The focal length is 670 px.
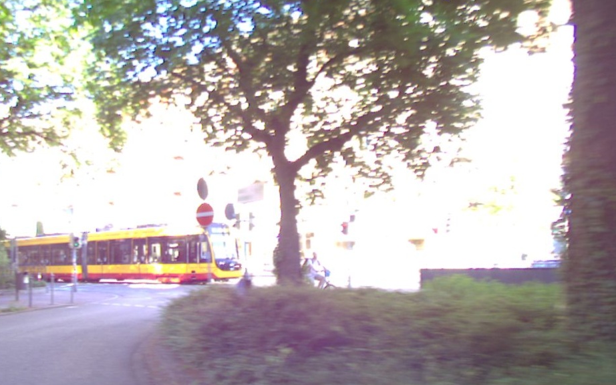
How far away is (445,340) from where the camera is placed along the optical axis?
668 centimetres

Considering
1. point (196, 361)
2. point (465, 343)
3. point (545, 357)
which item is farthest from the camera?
point (196, 361)

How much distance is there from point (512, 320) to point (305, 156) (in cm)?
847

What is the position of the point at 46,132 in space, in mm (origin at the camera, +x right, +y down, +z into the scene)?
(-9571, -2199, 23616)

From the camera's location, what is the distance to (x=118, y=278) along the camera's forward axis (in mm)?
40165

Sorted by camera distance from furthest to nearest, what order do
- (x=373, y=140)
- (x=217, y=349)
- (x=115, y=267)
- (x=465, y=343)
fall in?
1. (x=115, y=267)
2. (x=373, y=140)
3. (x=217, y=349)
4. (x=465, y=343)

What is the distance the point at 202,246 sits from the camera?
37582 millimetres

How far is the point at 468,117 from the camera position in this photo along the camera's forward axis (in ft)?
42.7

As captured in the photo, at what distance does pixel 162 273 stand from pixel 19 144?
13.6m

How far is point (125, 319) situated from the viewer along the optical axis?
1794cm

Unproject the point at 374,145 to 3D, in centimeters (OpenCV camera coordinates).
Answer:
(133, -93, 1456)

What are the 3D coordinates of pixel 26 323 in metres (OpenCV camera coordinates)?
(-7.45, 3.35, 16.57)

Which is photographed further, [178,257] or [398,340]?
[178,257]

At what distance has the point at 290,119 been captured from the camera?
12761 mm

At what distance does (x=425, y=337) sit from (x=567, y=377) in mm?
1692

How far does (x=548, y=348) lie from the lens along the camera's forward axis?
5.42m

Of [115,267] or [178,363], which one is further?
[115,267]

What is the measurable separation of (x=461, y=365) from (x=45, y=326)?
12.7 meters

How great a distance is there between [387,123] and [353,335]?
25.2ft

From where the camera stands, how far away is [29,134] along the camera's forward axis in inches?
928

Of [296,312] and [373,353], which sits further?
[296,312]

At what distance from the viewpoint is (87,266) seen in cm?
4279

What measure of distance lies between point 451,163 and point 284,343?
10049 mm
